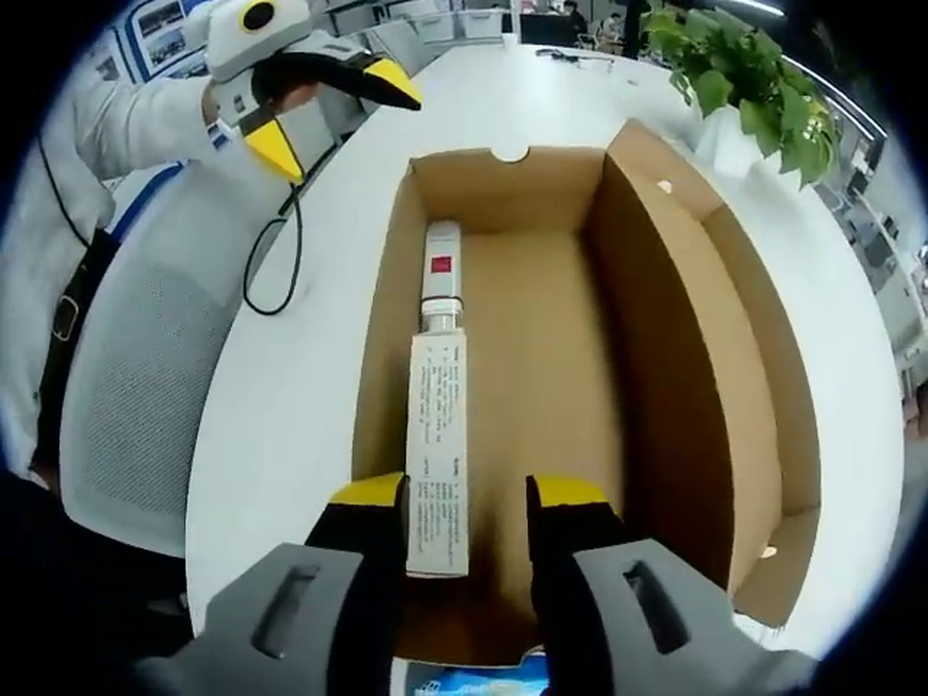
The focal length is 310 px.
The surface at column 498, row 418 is 0 mm above the table.
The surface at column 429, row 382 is 64 mm above the table.
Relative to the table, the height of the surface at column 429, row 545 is 64 mm.
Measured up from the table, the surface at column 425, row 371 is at 64 mm.
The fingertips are 57 mm off the table.
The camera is 196 mm above the table.
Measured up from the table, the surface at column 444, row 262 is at 32 mm.
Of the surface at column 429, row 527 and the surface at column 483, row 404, the surface at column 429, row 527 is higher.
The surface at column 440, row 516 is 64 mm above the table.
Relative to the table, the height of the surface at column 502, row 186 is 57 mm.
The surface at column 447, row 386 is 64 mm above the table.
